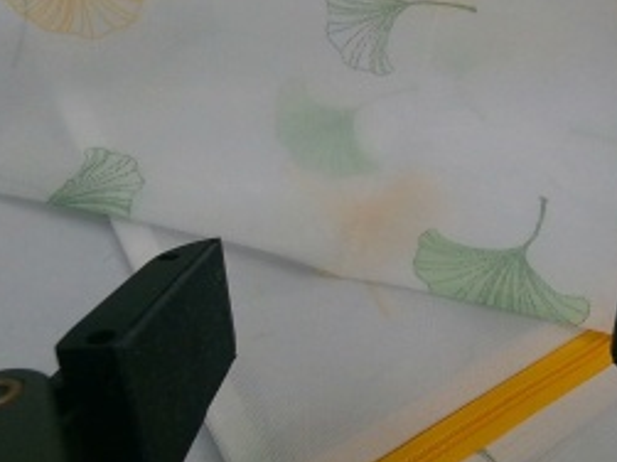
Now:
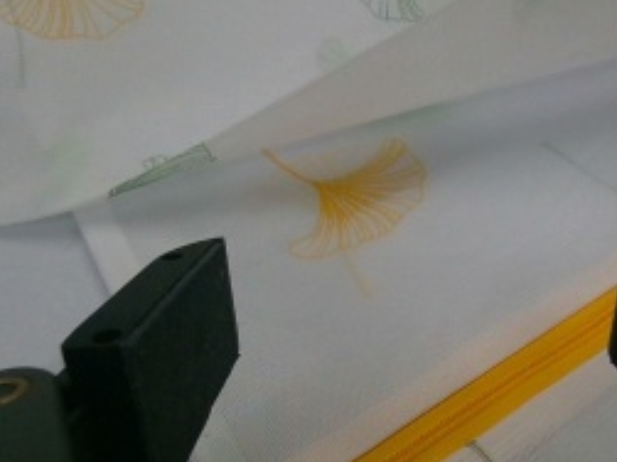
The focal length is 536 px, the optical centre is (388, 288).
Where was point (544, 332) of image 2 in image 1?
[548, 352]
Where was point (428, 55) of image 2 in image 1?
[443, 94]
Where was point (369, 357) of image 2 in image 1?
[388, 368]
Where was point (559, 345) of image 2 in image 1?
[561, 364]
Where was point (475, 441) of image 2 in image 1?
[485, 448]
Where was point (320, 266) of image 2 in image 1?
[343, 284]
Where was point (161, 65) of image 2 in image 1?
[194, 91]
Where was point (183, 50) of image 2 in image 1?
[215, 78]
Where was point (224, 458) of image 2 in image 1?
[254, 456]
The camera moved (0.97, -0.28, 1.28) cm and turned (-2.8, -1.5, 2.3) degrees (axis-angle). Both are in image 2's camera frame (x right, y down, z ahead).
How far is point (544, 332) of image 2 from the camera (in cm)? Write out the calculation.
Same point in image 1: (548, 352)
Lens distortion: small
Without the rotation = (548, 352) rotated by (2.8, 1.5, -2.3) degrees = (565, 319)
Disparity in x = 565 - 544 = 21 px
Pixels from centre = 565 - 388 = 177 px
Depth = (focal length * move right - pixels from centre * move ahead) / disparity = (536 * 0.97 - 177 * 1.28) / 21 = (519.92 - 226.56) / 21 = 293.36 / 21 = 14.0 cm
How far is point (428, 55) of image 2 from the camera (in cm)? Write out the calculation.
Same point in image 1: (443, 94)
Lens distortion: small
Without the rotation = (443, 94) rotated by (2.8, 1.5, -2.3) degrees = (450, 61)
Disparity in x = 450 - 428 = 22 px
Pixels from centre = 450 - 388 = 62 px
Depth = (focal length * move right - pixels from centre * move ahead) / disparity = (536 * 0.97 - 62 * 1.28) / 22 = (519.92 - 79.36) / 22 = 440.56 / 22 = 20.0 cm
